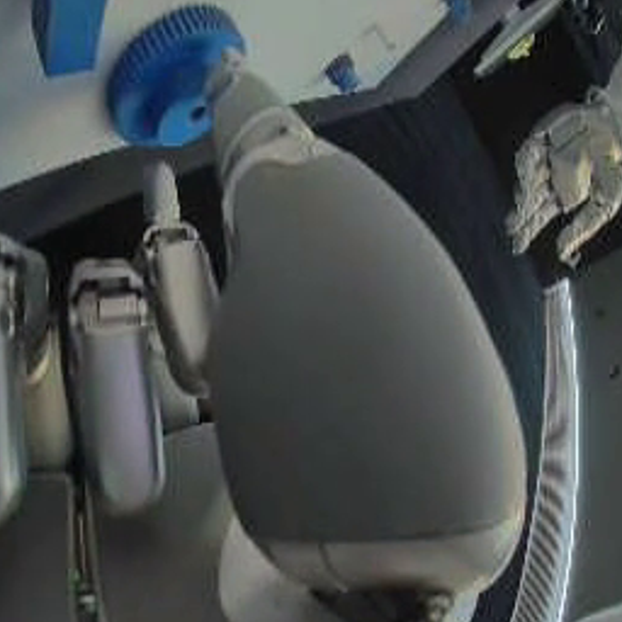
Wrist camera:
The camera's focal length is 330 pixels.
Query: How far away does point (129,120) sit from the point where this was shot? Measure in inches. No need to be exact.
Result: ~4 inches
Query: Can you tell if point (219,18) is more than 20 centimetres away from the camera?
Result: no
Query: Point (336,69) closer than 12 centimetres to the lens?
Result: no
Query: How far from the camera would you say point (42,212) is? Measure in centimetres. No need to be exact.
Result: ~14 centimetres
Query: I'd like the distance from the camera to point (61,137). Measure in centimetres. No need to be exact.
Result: ~10 centimetres
